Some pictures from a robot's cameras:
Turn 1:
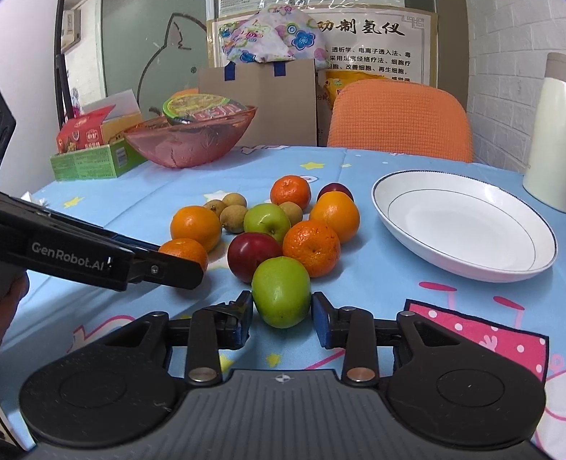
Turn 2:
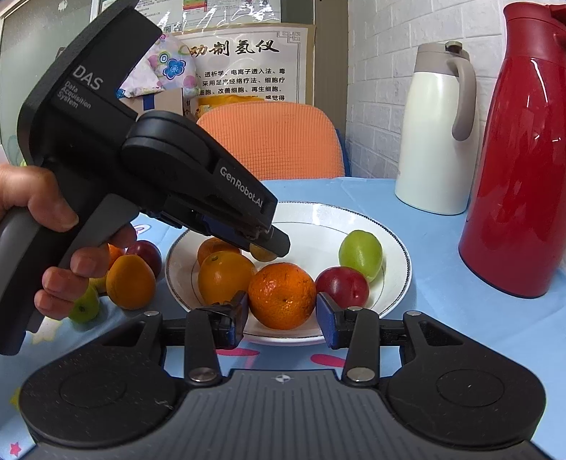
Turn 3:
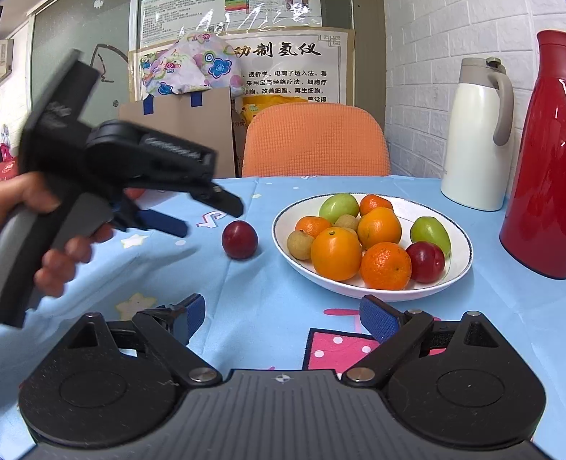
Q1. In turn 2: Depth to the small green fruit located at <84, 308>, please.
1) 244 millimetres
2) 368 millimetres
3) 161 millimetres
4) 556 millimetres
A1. 3)

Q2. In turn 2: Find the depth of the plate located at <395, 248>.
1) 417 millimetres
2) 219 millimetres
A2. 2)

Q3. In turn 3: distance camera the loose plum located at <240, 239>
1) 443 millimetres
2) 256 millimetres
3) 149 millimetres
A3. 2)

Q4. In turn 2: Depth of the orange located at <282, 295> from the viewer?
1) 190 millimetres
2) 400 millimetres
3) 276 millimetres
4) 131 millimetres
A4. 4)

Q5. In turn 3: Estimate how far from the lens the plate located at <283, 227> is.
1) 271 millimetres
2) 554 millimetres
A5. 1)

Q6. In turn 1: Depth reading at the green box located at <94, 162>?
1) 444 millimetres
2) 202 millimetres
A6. 1)

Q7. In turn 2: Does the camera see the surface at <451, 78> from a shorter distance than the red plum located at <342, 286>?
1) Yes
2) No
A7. 2)

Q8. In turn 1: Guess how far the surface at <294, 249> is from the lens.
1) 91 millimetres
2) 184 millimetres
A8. 2)

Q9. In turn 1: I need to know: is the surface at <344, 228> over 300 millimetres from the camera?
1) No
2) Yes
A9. 1)

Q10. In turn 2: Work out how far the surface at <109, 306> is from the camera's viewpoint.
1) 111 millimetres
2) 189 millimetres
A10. 2)

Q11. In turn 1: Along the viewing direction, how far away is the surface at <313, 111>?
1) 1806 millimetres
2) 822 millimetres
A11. 2)

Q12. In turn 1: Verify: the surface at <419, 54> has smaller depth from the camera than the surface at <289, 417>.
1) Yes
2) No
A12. 2)

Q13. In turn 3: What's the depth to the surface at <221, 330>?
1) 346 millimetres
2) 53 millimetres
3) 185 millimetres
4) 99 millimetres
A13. 3)

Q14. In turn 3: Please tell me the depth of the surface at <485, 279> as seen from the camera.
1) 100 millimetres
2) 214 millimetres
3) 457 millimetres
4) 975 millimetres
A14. 2)

